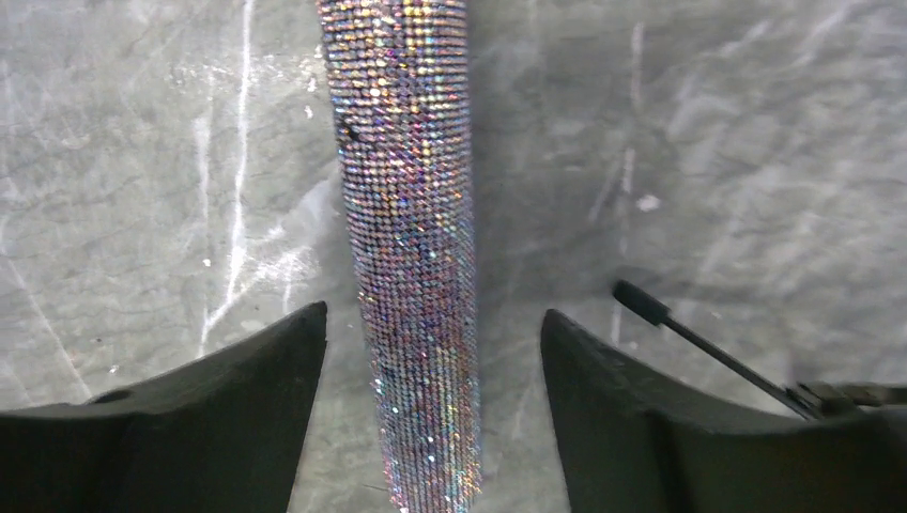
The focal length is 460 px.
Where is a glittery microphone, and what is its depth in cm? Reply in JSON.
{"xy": [395, 40], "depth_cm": 11.2}
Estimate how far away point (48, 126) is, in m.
0.15
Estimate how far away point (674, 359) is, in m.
0.20
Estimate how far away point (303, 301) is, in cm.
17.6
